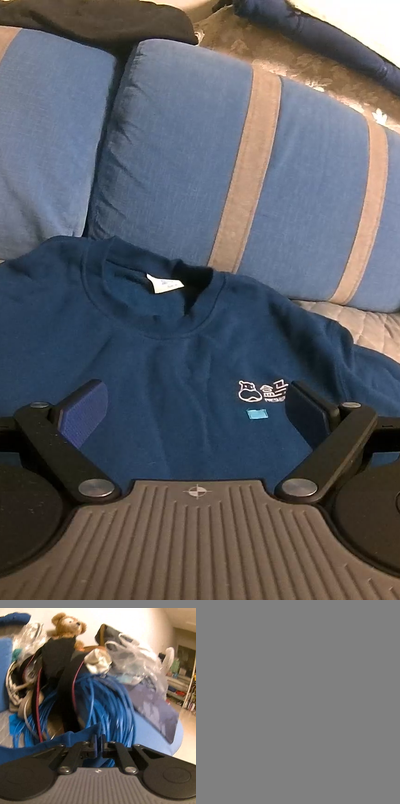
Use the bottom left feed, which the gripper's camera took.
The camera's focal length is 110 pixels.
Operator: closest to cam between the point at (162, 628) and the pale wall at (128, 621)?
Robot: the pale wall at (128, 621)
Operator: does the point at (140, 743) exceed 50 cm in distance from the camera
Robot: nope
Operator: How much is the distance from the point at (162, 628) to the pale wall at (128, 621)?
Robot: 128.9 cm
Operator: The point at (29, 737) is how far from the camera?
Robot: 26.2 cm
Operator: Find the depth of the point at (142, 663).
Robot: 47.8 cm
